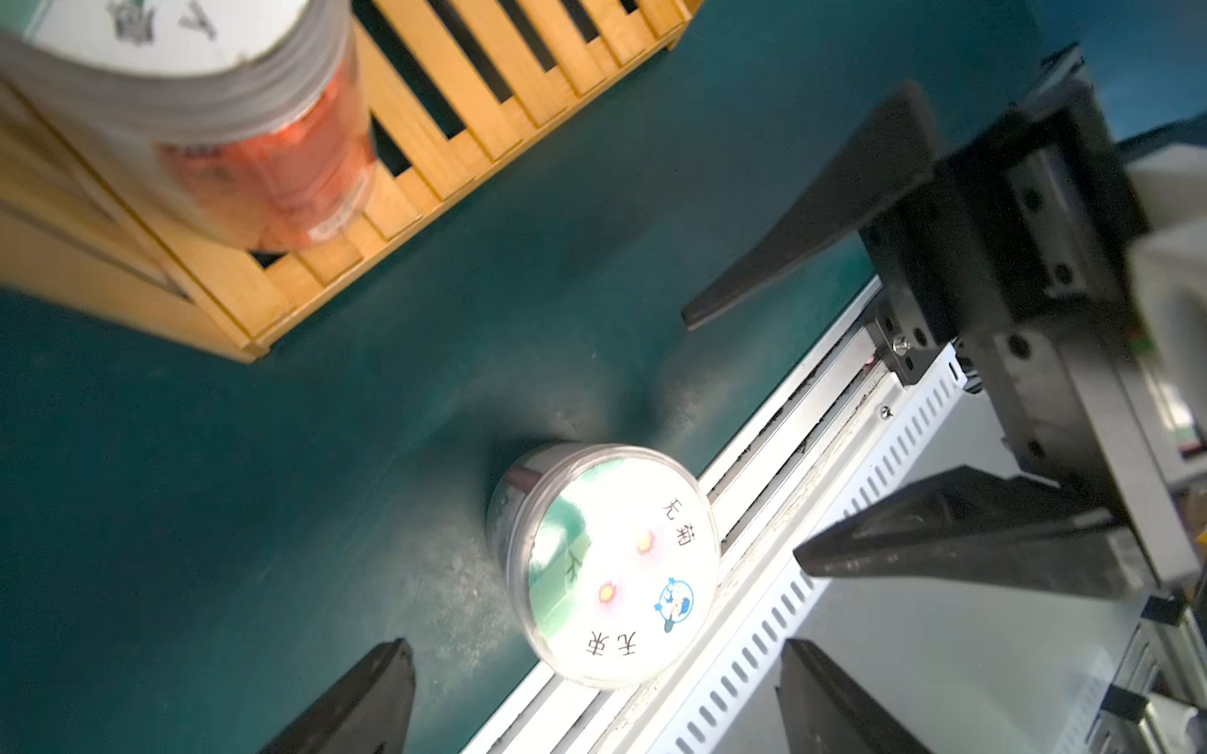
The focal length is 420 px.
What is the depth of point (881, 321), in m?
0.304
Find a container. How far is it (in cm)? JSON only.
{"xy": [601, 529], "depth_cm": 15.2}
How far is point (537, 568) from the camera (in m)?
0.145
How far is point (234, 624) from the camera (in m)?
0.181
